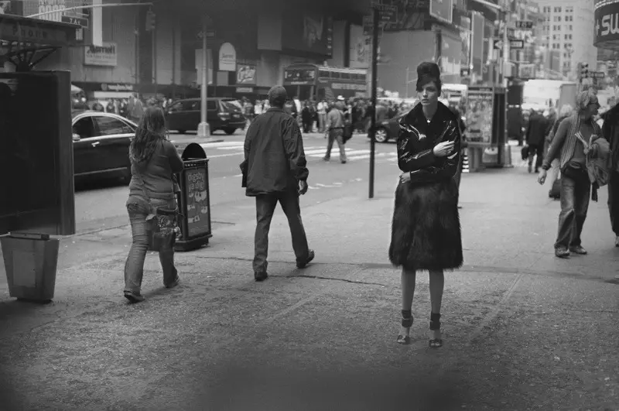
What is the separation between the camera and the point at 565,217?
30.9 ft

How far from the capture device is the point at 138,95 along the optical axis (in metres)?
55.1

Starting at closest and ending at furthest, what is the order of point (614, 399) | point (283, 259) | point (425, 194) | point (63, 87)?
point (614, 399), point (425, 194), point (63, 87), point (283, 259)

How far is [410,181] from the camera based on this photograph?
5805 mm

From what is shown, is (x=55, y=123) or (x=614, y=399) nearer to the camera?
(x=614, y=399)

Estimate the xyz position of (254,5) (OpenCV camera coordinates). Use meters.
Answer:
(-4.56, -16.44, 71.38)

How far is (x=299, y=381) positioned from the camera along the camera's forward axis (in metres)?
5.19

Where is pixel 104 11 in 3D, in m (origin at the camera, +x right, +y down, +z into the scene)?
(-13.68, -12.88, 57.72)

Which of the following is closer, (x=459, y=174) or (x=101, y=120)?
(x=459, y=174)

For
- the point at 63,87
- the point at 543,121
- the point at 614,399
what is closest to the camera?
the point at 614,399

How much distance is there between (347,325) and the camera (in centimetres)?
652

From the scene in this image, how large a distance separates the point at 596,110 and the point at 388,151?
22365 millimetres

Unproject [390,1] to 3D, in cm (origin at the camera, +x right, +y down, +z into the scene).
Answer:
(145, -366, 1559)

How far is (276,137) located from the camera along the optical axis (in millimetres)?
8164

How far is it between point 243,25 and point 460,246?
68.4 m

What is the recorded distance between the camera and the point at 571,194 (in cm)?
944

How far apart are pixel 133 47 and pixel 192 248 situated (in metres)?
53.4

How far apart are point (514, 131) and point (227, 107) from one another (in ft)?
42.7

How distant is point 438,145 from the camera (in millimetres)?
5707

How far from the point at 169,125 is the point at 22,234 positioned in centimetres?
3208

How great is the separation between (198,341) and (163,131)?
2.17 metres

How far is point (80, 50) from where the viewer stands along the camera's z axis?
182 ft

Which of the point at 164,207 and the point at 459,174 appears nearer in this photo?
the point at 164,207
